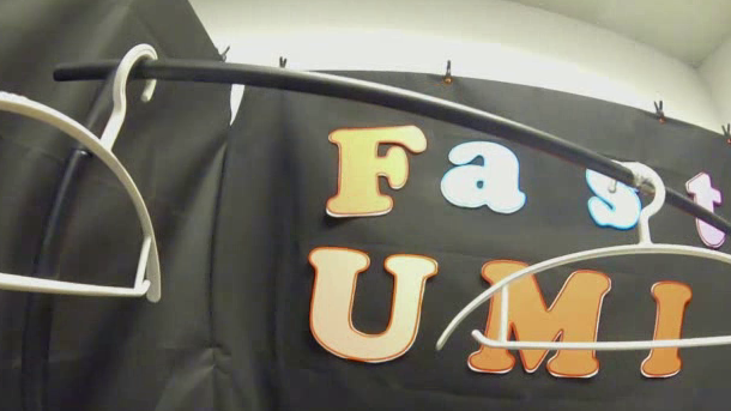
> From the camera, how far is point <205, 49> (inches)?
roughly 39.0 inches
> Point <417, 204> to the black rail at <420, 106>, how far (inches)?
roughly 31.0 inches
> Which of the two, point <600, 406> or the black rail at <420, 106>, is further from the camera?
point <600, 406>
